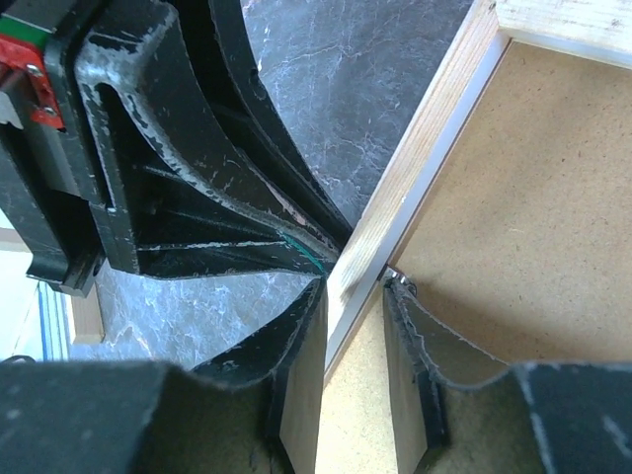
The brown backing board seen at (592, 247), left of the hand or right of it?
Right
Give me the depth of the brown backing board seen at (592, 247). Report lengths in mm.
About 113 millimeters
